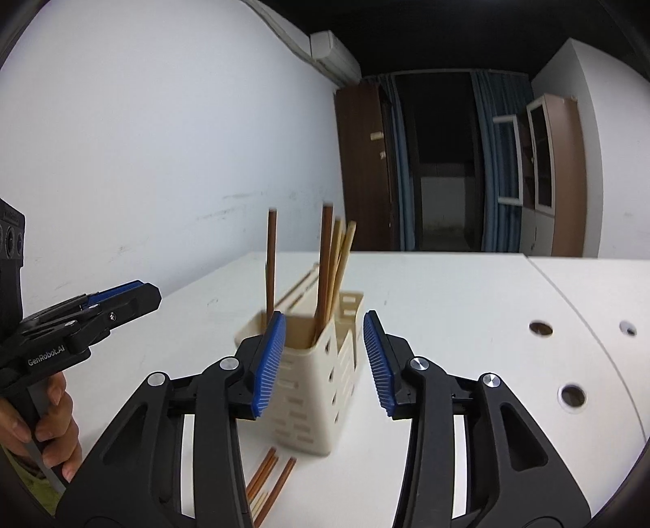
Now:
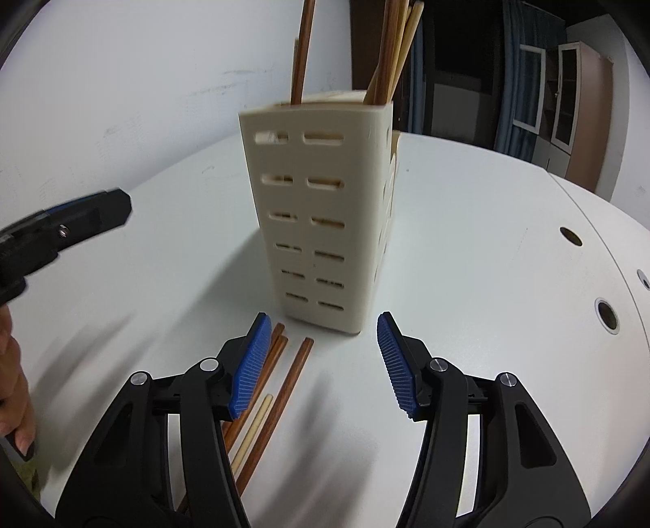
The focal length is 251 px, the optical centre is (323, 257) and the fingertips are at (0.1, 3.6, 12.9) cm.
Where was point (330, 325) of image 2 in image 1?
[307, 448]
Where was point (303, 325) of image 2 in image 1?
[289, 449]
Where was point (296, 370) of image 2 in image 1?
[284, 478]
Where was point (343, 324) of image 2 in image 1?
[315, 450]
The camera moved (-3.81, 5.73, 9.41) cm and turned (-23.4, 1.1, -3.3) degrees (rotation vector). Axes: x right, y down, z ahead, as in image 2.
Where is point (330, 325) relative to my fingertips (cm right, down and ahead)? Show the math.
In image 1: (307, 448)
Lens distortion: too large to triangulate
Depth ≈ 18.7 cm
Right of the camera = (x − centre x) × depth ÷ focal length = (330 − 323) × 18.7 ÷ 251 = 0.5 cm
Down from the camera = (y − centre y) × depth ÷ focal length = (325 − 257) × 18.7 ÷ 251 = 5.1 cm
Offset = (right, down, depth) − fingertips = (0.5, 5.1, 18.7) − (0.1, 3.6, 12.9) = (0.4, 1.5, 5.8) cm
Would the fingertips close on that exact spot? no
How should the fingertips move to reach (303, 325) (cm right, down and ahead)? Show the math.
In image 1: (289, 449)
Lens distortion: too large to triangulate
Depth ≈ 20.5 cm
Right of the camera ≈ -1.7 cm
Down from the camera ≈ 5.7 cm
Offset = (right, down, depth) − fingertips = (-1.7, 5.7, 20.5) − (0.1, 3.6, 12.9) = (-1.8, 2.1, 7.6) cm
Would the fingertips close on that exact spot? no
